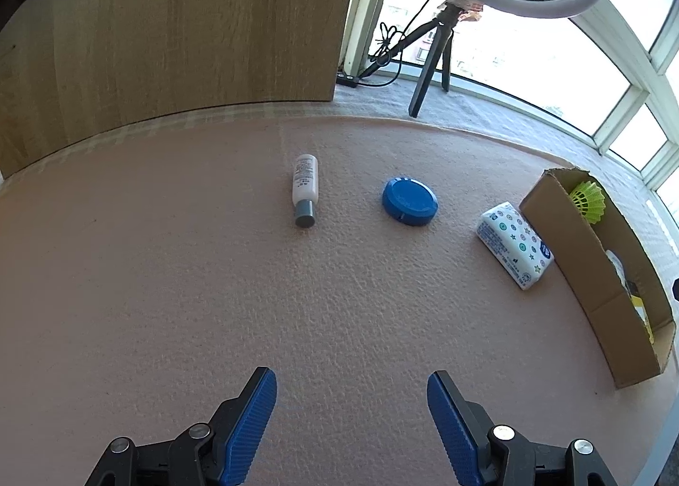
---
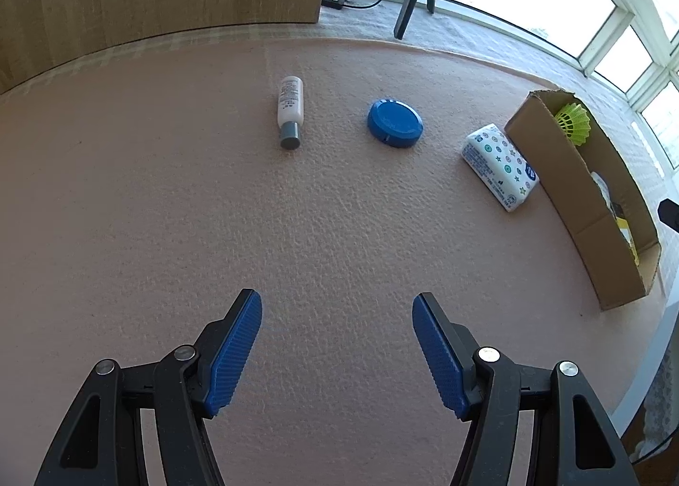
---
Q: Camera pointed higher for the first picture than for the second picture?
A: Yes.
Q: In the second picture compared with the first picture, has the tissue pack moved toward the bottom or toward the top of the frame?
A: Toward the top.
